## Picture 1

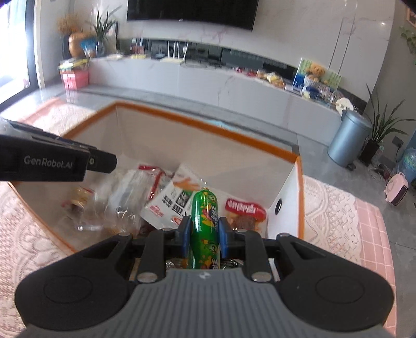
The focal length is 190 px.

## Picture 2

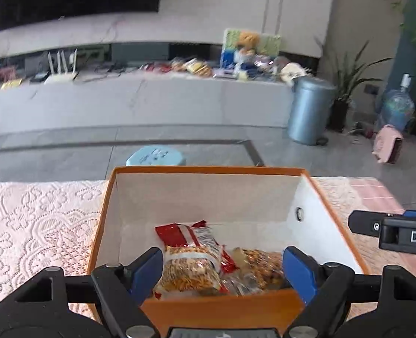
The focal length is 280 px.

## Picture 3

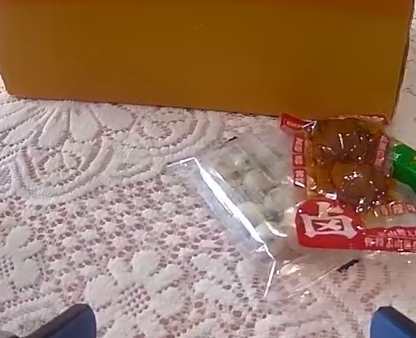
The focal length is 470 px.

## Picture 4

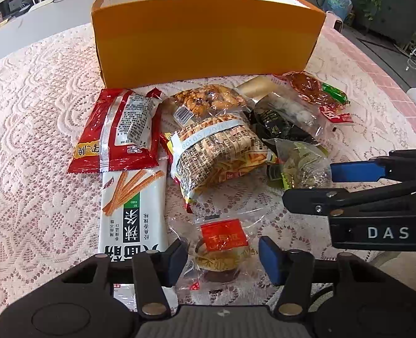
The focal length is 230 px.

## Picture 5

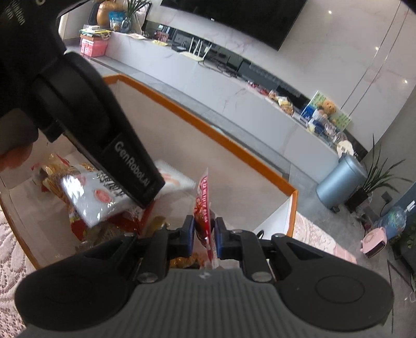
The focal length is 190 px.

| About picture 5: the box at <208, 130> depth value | 23cm |
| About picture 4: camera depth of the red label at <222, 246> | 13cm |
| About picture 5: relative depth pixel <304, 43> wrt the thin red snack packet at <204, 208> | 102cm |
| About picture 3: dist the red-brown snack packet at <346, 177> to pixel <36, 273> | 16cm |
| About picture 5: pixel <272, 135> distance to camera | 146cm |
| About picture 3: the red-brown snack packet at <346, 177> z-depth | 23cm |
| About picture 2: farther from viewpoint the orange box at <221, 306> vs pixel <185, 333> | The orange box at <221, 306> |
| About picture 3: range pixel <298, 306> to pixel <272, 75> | 16cm |
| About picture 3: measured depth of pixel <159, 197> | 26cm |
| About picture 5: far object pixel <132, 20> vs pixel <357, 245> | Pixel <132, 20> |
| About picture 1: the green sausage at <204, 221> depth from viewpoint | 13cm |
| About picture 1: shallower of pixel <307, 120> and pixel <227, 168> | Pixel <227, 168> |
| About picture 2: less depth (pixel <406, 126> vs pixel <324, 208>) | Pixel <324, 208> |
